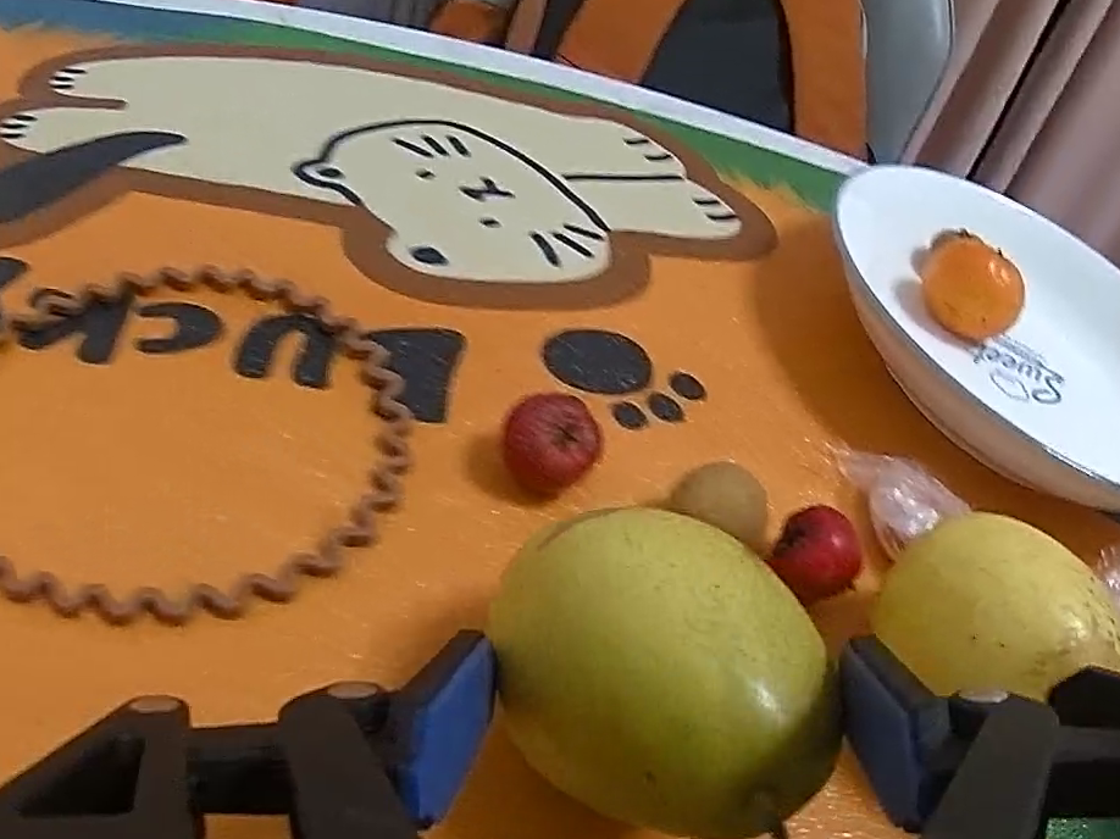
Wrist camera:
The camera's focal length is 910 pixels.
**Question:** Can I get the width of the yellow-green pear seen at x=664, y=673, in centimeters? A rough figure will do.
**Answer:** roughly 6 cm

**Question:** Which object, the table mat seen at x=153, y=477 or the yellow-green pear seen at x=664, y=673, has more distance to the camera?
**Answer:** the table mat

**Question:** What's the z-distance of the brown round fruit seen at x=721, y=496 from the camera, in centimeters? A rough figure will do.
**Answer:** roughly 24 cm

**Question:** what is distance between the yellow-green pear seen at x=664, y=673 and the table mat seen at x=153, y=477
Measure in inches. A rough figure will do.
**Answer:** roughly 6 in

